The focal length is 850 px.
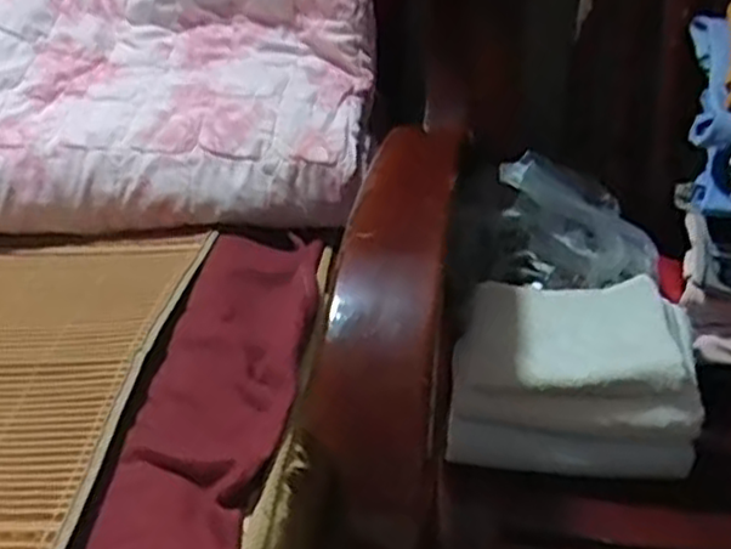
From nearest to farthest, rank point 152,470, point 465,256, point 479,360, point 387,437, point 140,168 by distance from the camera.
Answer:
point 387,437 < point 152,470 < point 479,360 < point 140,168 < point 465,256

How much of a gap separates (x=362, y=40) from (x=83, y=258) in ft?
1.18

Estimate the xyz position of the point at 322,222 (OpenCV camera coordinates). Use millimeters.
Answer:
(-40, -48, 784)

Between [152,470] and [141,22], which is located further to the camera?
[141,22]

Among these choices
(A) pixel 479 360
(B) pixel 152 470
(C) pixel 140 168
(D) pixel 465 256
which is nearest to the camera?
(B) pixel 152 470

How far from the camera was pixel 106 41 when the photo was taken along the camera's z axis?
912mm

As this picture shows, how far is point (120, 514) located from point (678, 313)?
0.50m

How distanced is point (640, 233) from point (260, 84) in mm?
411

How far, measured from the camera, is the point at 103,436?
0.56m

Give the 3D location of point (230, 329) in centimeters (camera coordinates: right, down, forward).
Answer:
(-10.7, 4.4, 67.0)

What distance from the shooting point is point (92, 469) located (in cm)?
54.7

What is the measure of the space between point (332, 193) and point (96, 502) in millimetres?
352

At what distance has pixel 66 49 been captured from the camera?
2.903 feet

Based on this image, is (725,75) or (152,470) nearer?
(152,470)

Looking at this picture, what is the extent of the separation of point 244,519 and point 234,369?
13.0 cm

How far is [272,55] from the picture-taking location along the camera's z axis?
891mm

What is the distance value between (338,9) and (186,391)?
454 mm

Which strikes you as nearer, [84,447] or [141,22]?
[84,447]

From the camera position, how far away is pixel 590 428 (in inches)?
26.76

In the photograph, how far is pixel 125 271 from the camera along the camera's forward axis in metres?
0.74

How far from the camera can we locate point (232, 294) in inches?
27.49

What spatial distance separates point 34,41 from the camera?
882 mm

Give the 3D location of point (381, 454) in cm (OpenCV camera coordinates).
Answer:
(1.0, 10.8, 51.1)
